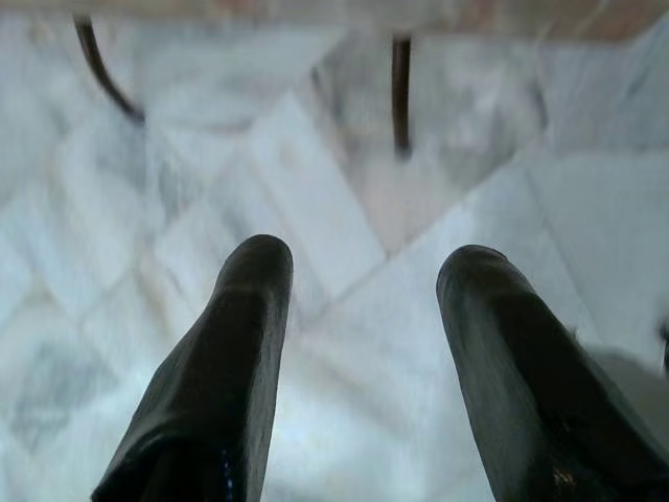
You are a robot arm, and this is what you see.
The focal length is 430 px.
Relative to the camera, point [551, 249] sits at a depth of 24.2 inches.
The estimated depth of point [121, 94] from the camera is 28.7 inches.
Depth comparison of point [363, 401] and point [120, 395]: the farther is point [120, 395].
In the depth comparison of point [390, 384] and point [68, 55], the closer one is point [390, 384].
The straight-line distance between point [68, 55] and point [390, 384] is 33.3 inches.
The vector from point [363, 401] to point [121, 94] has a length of 25.8 inches.
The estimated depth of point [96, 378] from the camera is 30.8 inches.
